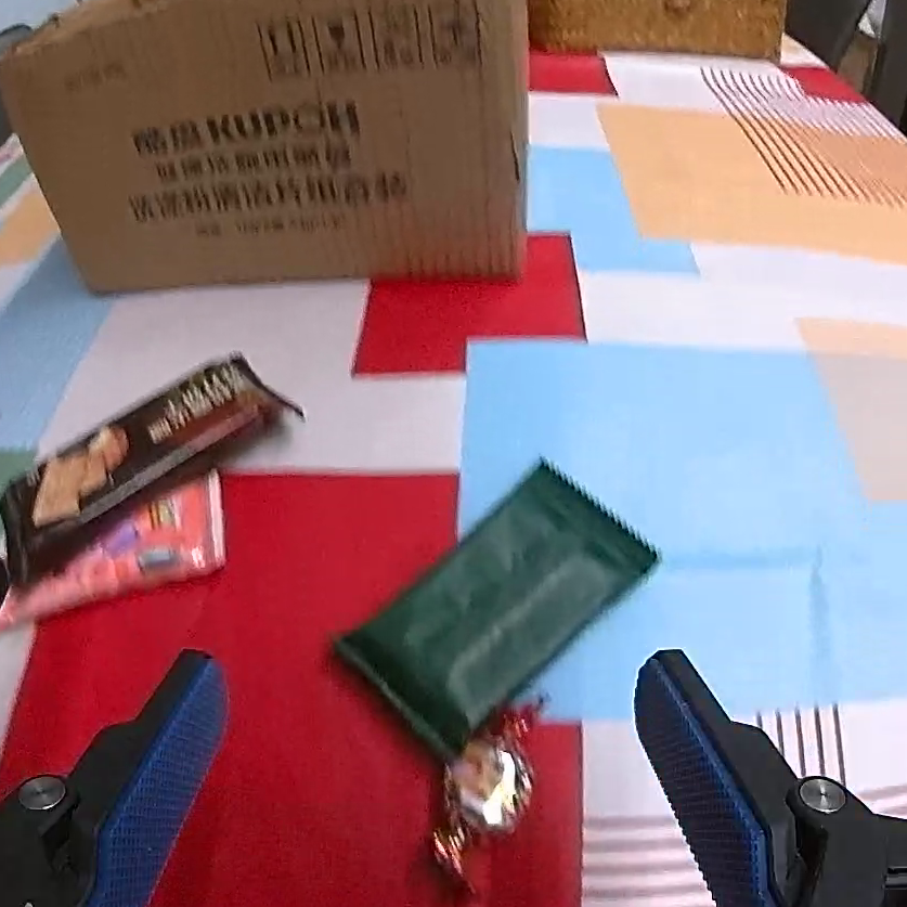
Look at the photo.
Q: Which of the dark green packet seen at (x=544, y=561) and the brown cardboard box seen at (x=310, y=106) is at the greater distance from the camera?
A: the brown cardboard box
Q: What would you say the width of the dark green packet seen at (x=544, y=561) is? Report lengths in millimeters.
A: 44 millimeters
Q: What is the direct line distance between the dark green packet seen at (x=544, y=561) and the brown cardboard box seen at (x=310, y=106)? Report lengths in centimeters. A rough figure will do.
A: 19 centimeters
